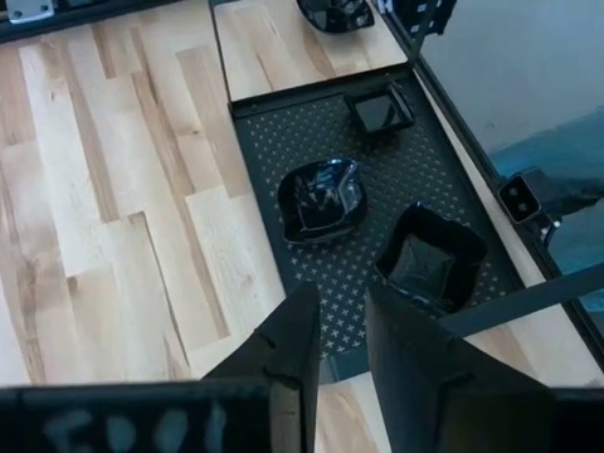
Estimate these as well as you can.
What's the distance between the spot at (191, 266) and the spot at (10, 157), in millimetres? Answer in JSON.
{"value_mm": 238}

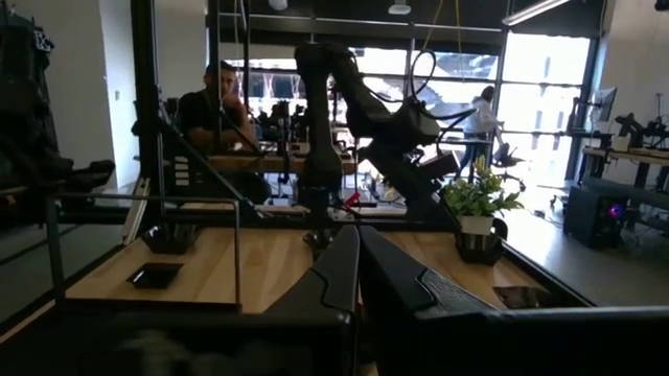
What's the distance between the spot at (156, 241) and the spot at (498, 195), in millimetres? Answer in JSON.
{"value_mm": 667}

